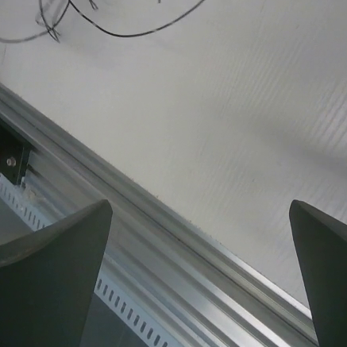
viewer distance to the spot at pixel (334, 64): 22.4 cm.
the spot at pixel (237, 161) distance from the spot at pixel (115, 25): 19.6 cm.
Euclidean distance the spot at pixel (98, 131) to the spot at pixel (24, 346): 30.2 cm.
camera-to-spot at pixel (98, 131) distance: 36.7 cm.
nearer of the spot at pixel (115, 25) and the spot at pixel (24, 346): The spot at pixel (24, 346).
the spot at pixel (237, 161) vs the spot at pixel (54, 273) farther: The spot at pixel (237, 161).
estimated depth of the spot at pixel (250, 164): 27.1 cm.
